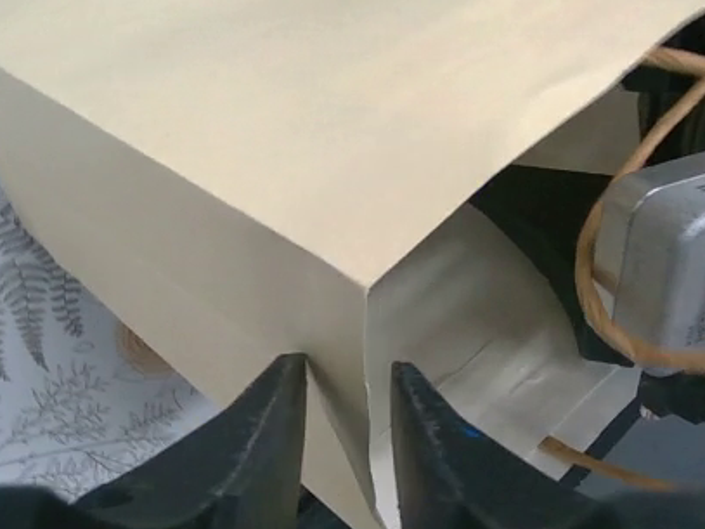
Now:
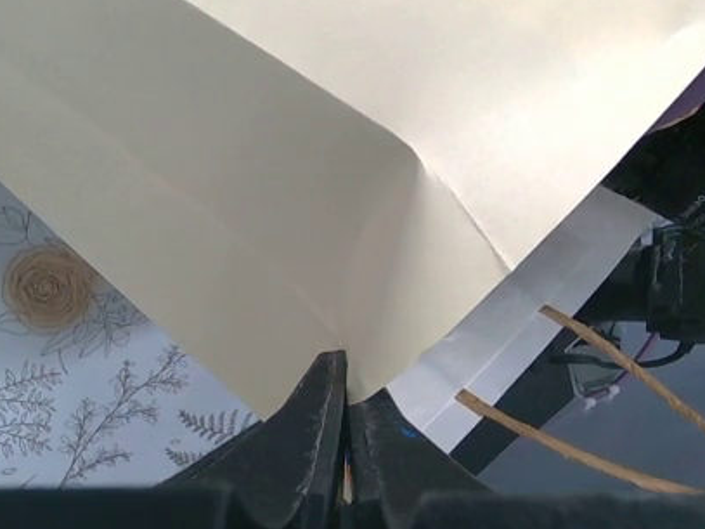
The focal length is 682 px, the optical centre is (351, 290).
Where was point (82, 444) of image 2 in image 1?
hidden
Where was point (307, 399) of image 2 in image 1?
on the gripper
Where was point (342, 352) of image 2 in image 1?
moved
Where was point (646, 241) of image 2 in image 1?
out of view
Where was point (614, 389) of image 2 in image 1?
out of view
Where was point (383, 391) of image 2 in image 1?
on the gripper
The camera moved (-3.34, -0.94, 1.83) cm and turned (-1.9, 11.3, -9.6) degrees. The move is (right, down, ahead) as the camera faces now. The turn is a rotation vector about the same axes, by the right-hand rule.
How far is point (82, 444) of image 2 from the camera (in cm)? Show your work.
Match in image 1: hidden, so can't triangulate
Depth by eye ≈ 32.2 cm
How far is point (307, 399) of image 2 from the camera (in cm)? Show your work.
Match in image 1: it moves with the camera, so can't triangulate
Depth by eye ≈ 11.3 cm
